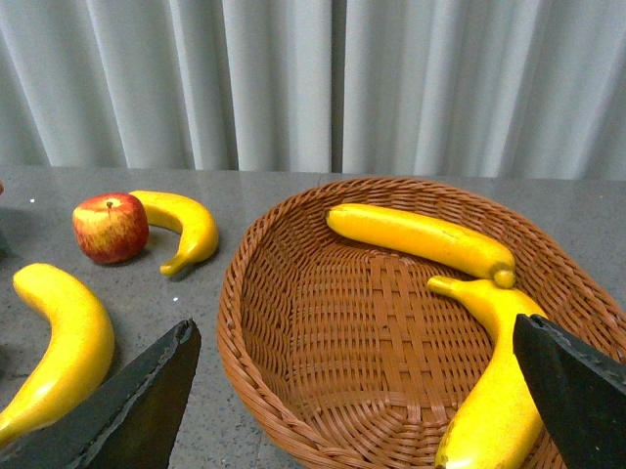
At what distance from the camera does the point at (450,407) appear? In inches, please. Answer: 9.8 inches
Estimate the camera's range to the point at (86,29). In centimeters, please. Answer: 58.6 centimeters
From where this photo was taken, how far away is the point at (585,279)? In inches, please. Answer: 10.6 inches
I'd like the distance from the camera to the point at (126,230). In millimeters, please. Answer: 389 millimeters
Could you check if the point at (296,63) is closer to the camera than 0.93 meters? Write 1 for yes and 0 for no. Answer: 1
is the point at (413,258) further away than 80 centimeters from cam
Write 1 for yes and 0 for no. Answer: 0
